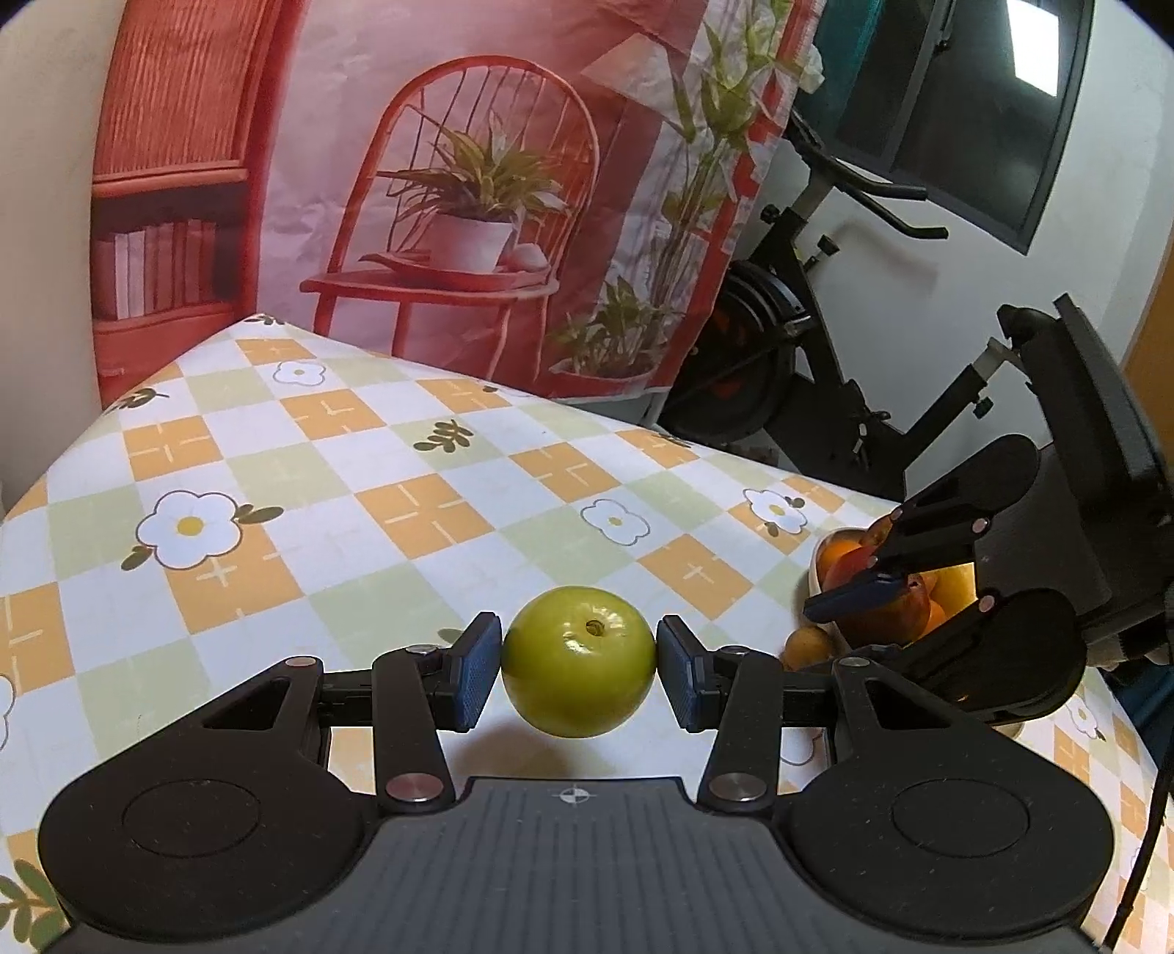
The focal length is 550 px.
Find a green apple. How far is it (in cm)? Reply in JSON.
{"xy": [580, 650], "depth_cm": 13.3}
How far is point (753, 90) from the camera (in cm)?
81.1
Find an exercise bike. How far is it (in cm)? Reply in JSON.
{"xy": [739, 382], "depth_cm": 125.7}
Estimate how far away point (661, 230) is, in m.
0.923
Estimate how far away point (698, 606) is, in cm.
27.1
